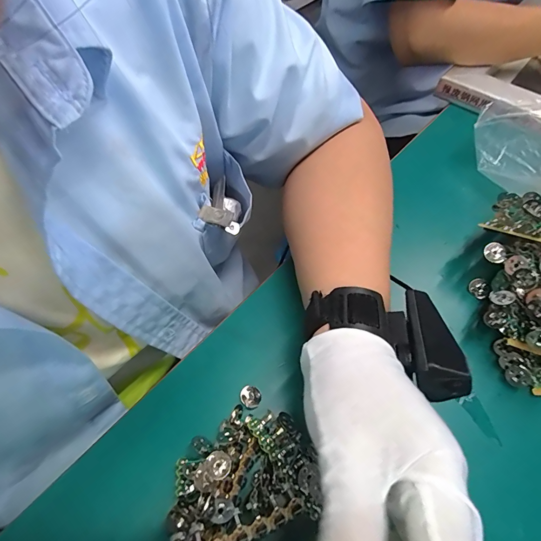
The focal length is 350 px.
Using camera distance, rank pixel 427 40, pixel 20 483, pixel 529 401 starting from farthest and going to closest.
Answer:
pixel 427 40 → pixel 529 401 → pixel 20 483

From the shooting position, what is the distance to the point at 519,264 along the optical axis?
0.261 metres

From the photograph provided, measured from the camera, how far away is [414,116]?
660 millimetres

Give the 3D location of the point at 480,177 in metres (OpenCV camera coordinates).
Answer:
(0.217, -0.096, 0.365)

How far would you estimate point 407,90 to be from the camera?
635 millimetres

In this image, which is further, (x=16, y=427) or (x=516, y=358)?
(x=516, y=358)

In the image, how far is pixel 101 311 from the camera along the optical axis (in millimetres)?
198

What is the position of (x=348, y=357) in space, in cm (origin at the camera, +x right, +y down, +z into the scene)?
(3.9, 4.4, 17.7)

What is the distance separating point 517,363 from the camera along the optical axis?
25.4 cm

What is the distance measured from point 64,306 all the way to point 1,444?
82 mm

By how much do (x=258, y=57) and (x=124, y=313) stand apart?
18.5 centimetres

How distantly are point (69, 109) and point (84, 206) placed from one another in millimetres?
64

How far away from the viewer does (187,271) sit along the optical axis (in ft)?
0.781

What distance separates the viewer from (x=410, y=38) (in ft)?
1.401

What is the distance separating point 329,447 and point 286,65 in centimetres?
23.3

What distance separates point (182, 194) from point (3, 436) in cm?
16.7

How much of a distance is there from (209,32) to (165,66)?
34 mm

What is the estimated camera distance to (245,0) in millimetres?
213

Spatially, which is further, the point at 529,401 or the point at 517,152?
the point at 517,152

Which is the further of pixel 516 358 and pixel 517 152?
pixel 517 152

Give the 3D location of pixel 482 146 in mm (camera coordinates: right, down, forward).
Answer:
(216, -126, 360)

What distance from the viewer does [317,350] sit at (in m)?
0.191

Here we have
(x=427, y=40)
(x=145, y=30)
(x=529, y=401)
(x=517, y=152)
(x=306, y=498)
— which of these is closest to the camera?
(x=145, y=30)
